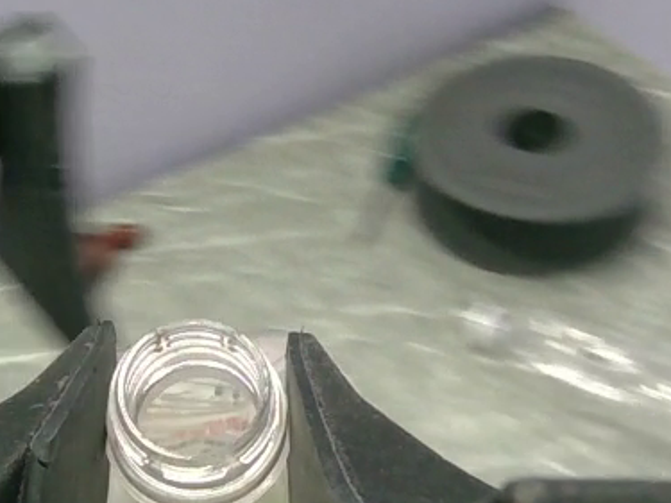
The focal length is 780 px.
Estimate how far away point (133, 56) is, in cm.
67.1
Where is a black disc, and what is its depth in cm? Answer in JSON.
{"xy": [537, 138], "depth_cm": 63.1}
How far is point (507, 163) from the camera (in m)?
0.590
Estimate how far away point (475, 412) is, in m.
0.529
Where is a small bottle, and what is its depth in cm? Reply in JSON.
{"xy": [204, 425], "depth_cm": 15.2}
